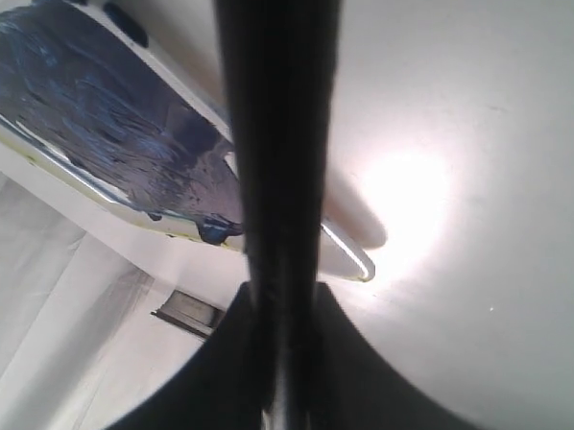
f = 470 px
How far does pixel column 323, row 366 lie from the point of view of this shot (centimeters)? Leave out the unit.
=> 8
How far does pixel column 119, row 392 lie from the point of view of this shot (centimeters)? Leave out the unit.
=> 114
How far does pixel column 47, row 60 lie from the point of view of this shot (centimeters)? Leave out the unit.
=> 19
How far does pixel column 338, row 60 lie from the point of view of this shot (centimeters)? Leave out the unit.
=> 11
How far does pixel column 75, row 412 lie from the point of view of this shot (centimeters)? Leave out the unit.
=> 100
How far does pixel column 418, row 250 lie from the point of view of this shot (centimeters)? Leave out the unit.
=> 20
